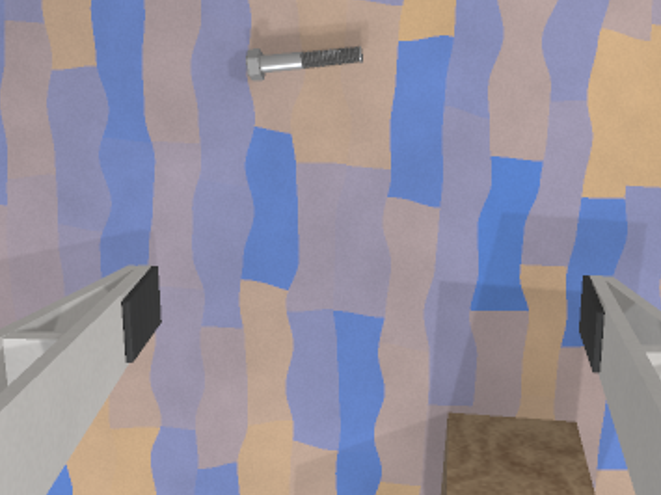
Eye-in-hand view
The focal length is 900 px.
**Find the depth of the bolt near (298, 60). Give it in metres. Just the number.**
0.249

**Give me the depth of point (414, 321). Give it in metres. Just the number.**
0.277

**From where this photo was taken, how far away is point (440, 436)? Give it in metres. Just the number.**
0.288

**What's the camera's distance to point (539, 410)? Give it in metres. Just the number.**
0.281

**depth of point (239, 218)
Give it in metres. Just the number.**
0.273

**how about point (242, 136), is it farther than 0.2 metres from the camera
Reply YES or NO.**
YES

